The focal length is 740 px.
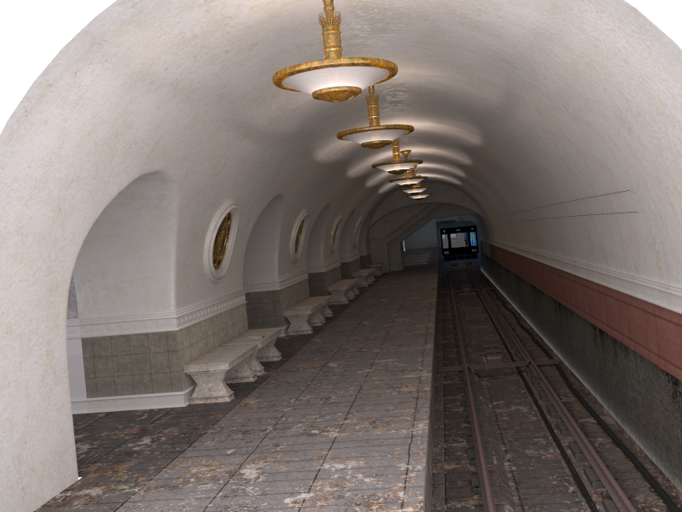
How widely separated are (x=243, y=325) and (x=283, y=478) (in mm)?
6424

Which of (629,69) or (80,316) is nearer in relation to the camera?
(629,69)

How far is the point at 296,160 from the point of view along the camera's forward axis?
13.1 meters

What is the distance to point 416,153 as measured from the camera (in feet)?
65.9

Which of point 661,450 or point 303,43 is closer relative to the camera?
point 303,43

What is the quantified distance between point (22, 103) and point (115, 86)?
3.27 feet

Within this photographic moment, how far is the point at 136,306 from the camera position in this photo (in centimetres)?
954

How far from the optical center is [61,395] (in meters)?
6.62

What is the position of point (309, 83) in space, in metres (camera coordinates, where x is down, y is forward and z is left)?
(-1.33, 5.71, 0.24)

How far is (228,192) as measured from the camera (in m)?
10.7

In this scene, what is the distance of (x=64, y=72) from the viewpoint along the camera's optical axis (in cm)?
520

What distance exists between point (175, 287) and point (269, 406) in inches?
77.0

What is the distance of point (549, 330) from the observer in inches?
666

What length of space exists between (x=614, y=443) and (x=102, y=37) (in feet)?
25.7

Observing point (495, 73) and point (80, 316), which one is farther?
point (80, 316)

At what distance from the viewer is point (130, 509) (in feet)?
19.3

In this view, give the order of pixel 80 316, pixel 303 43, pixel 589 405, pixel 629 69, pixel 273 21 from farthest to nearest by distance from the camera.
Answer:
pixel 589 405
pixel 80 316
pixel 303 43
pixel 273 21
pixel 629 69

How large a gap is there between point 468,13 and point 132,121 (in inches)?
123

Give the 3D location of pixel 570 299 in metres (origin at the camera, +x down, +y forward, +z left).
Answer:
(0.77, 12.93, -4.04)

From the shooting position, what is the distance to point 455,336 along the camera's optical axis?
19.4 metres

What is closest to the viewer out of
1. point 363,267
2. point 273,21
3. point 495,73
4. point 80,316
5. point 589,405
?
point 273,21

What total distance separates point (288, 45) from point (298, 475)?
4.11 m

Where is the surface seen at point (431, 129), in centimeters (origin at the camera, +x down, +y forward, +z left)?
(-255, 1485, -183)
